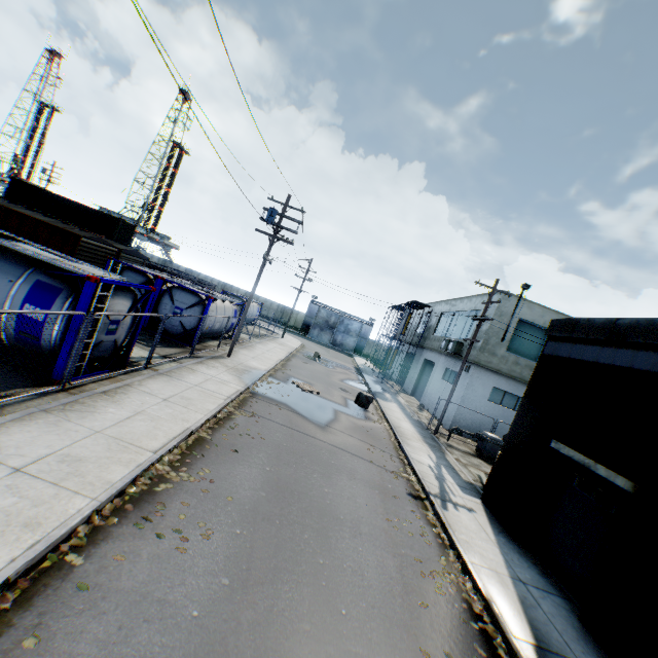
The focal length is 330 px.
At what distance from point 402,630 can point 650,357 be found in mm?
6880

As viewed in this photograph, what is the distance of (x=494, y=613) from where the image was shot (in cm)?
650

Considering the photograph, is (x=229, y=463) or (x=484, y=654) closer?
(x=484, y=654)

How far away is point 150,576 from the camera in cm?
479

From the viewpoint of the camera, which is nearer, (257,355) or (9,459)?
(9,459)

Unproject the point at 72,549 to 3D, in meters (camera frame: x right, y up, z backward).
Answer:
(-3.69, -3.18, -4.74)

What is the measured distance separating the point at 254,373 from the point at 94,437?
417 inches

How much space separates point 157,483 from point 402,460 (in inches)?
391

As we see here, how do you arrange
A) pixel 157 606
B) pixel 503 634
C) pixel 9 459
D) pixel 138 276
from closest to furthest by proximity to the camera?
1. pixel 157 606
2. pixel 9 459
3. pixel 503 634
4. pixel 138 276

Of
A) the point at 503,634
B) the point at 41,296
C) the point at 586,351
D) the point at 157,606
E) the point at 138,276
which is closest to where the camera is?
the point at 157,606

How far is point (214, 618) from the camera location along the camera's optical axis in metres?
4.55

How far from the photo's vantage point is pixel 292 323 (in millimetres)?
56719

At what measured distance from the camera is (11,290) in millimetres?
8625

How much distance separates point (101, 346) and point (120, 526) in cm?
620

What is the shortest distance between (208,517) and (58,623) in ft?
8.78

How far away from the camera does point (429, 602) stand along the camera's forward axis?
6383mm

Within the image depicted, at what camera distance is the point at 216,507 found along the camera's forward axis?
22.1ft

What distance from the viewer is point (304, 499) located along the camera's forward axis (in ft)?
27.0

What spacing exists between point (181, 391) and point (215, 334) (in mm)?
10548

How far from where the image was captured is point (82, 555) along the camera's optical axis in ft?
15.4

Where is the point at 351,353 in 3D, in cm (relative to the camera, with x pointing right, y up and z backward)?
(380, -416, -5662)

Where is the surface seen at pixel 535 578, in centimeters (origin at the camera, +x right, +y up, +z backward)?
(521, -631, -832)

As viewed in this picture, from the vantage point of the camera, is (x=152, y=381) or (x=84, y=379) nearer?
(x=84, y=379)
